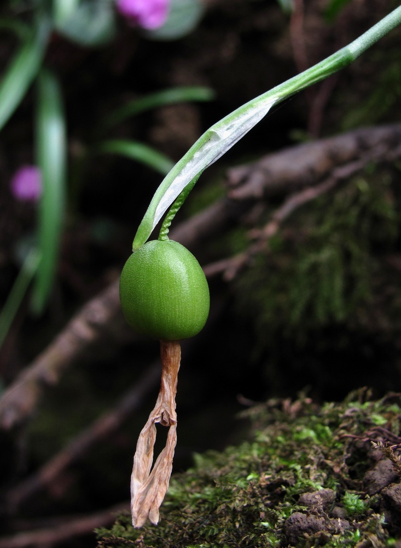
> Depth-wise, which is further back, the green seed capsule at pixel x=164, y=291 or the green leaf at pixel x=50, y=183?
I think the green leaf.
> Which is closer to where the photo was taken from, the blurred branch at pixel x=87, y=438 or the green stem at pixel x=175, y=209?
The green stem is nearer the lens.
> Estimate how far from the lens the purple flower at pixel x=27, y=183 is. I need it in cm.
The purple flower at pixel x=27, y=183 sits about 23.0 cm away.
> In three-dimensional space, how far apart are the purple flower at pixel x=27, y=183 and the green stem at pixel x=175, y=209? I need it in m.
My estimate is 0.138 m.
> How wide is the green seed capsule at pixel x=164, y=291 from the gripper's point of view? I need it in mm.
Close to 12 mm.
